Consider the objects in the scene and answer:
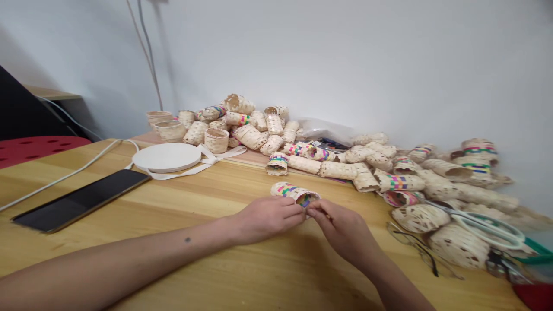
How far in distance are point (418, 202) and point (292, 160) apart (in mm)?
384

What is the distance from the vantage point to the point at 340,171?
43.0cm

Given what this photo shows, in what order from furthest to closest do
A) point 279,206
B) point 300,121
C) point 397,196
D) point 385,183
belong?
1. point 300,121
2. point 397,196
3. point 385,183
4. point 279,206

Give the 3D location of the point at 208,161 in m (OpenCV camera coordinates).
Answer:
(-0.213, 0.023, 0.435)

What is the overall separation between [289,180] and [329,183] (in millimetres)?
134

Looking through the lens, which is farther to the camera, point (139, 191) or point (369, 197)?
point (369, 197)

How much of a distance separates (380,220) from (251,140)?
1.558 feet

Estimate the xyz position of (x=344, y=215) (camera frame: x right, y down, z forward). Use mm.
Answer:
(101, 114, 199)

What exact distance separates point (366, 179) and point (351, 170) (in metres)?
0.049

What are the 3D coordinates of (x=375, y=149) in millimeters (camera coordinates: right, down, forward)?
(392, -35, 533)

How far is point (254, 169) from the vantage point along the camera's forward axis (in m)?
0.438

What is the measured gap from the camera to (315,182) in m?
0.437

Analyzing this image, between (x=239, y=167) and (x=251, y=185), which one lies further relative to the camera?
(x=239, y=167)

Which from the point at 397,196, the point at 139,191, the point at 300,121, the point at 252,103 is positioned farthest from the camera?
the point at 300,121

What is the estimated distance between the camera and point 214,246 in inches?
7.54

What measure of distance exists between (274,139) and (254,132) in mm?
92

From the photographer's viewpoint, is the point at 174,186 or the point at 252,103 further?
the point at 252,103

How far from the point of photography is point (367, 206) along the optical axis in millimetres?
388

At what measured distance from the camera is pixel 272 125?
55.4 cm

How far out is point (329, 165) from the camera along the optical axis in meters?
0.432

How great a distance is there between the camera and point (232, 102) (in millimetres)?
589

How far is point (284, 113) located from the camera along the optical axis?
611mm

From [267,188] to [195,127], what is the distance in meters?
0.376
